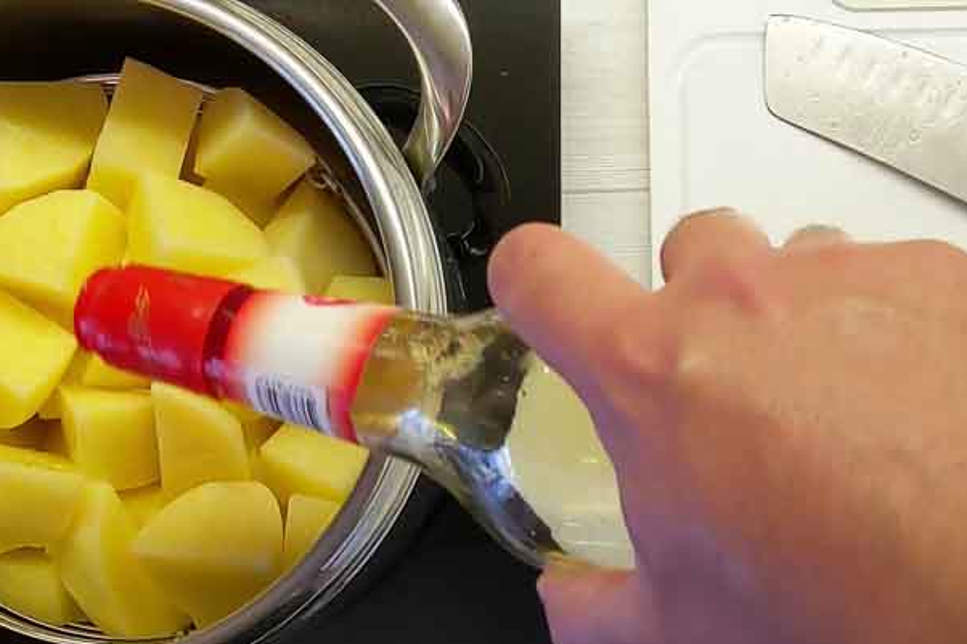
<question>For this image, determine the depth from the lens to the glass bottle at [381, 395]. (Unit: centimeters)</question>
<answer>~45.3 centimeters</answer>
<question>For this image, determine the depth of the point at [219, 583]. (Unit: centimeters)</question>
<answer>~55.4 centimeters</answer>
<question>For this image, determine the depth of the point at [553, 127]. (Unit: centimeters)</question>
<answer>~61.9 centimeters</answer>
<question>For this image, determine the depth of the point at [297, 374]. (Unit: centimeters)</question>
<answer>~44.5 centimeters</answer>
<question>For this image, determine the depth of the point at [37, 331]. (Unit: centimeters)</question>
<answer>~56.9 centimeters</answer>
